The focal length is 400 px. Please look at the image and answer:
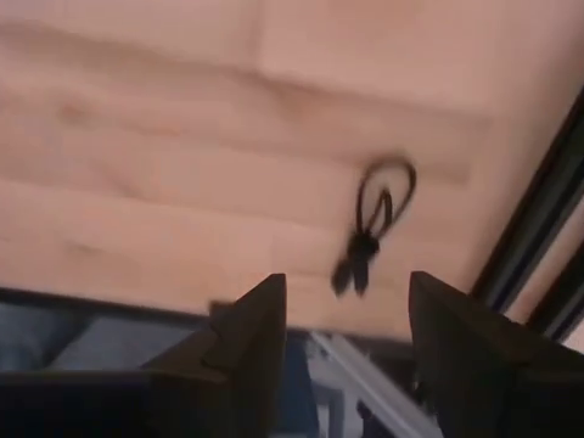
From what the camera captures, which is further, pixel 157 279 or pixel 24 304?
pixel 24 304

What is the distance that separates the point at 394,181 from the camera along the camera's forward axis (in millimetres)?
233

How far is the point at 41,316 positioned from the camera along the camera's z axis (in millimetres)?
340

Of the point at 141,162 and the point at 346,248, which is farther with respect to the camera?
the point at 346,248

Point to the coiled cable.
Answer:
(364, 245)

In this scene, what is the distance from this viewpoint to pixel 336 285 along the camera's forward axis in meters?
0.283

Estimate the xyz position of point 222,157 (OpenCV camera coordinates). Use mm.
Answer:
(-41, -36, 235)

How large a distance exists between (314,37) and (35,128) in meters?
0.168

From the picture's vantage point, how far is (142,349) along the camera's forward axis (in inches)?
13.64

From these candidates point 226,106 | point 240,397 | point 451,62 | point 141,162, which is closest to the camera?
point 240,397

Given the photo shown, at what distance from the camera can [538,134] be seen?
20.7 cm

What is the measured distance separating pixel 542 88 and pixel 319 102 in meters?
0.114

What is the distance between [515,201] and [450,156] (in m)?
0.053

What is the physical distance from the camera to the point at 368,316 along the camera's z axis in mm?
305

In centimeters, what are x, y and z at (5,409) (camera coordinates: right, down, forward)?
(-2.6, 1.7, 3.7)

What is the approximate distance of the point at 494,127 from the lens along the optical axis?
20.8 centimetres

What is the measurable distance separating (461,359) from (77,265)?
0.968 ft

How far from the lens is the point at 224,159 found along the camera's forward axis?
23.5cm
